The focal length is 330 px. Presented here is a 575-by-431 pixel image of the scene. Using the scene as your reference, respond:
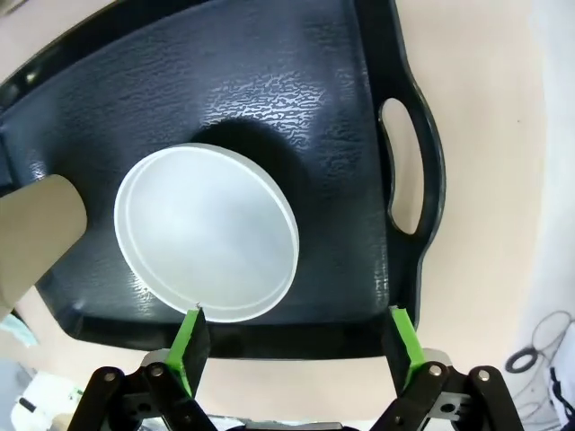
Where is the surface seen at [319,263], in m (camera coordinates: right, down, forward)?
(0.020, 0.029, 0.234)

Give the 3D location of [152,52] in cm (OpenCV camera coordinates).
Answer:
(-9.2, -11.2, 18.1)

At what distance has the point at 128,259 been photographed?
19.1cm

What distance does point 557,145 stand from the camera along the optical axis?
0.907 m

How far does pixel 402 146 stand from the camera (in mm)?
187

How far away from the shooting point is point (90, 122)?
0.210 meters

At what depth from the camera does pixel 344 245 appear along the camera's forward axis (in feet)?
0.735

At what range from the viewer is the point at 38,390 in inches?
23.18

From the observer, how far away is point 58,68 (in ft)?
0.625

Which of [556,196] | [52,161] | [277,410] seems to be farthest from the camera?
[556,196]

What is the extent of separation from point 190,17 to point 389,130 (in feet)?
0.468

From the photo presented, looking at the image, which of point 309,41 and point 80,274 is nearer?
point 309,41

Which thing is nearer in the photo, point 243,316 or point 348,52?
point 348,52

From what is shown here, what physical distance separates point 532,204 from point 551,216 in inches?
49.20

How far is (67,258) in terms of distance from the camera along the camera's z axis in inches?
11.10

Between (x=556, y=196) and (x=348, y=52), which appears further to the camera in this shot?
(x=556, y=196)

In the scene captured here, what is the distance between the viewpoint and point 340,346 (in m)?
0.246

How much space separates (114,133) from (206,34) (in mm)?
101

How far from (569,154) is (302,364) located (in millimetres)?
1311

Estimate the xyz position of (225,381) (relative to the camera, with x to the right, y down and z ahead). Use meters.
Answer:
(-0.073, 0.176, 0.329)

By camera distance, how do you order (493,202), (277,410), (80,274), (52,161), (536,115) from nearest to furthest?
(536,115), (493,202), (52,161), (80,274), (277,410)

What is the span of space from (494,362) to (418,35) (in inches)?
11.81

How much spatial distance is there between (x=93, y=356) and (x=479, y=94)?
51.4 centimetres
